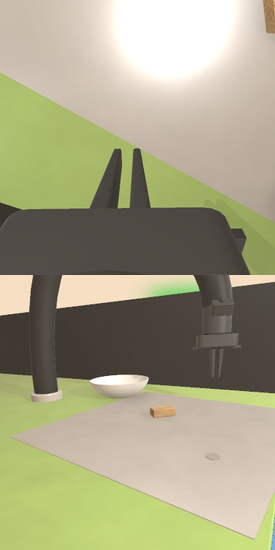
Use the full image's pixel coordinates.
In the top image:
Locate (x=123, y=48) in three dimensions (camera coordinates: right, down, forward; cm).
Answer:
(-1.2, -7.6, 19.2)

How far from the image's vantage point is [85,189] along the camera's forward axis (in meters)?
0.266

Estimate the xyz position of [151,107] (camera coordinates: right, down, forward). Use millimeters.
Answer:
(14, -29, 215)

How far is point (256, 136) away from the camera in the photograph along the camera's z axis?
0.225m

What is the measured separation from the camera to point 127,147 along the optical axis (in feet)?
0.778

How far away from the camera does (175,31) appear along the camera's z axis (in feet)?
0.603

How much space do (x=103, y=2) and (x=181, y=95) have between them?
10.1cm

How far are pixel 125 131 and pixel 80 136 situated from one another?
4.8 cm

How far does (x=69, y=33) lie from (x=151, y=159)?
0.143 metres

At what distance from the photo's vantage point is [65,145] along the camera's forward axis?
0.239m

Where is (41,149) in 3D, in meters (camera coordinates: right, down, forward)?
(-0.103, 0.013, 0.242)

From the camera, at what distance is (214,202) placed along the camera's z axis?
0.268 m

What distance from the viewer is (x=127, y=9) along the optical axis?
0.585 ft

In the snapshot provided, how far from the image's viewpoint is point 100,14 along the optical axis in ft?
0.592

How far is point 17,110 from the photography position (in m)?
0.223

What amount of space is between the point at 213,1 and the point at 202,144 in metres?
0.128
